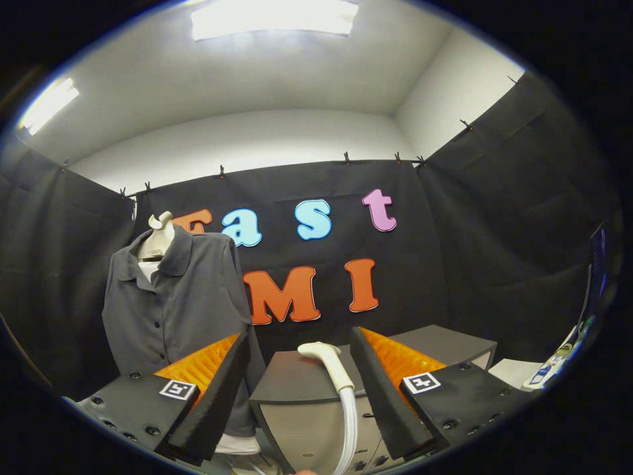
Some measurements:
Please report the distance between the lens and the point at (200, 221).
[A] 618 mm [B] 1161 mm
[B]
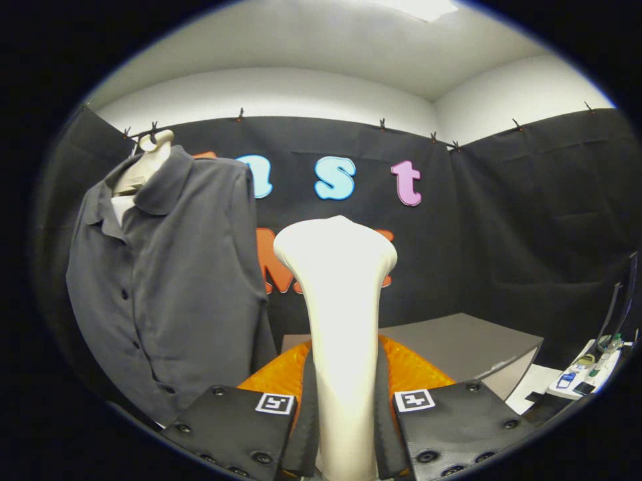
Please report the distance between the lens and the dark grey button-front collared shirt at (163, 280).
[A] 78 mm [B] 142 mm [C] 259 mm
[C]
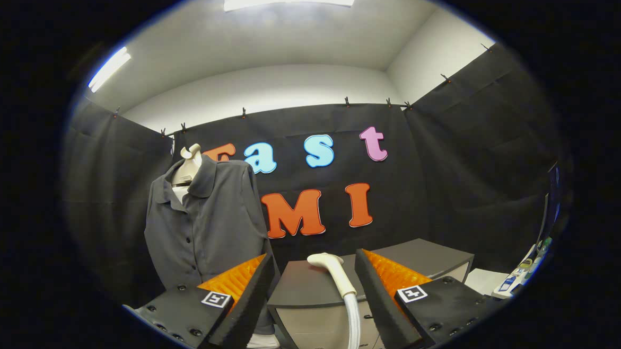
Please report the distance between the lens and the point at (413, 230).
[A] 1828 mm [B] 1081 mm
[B]
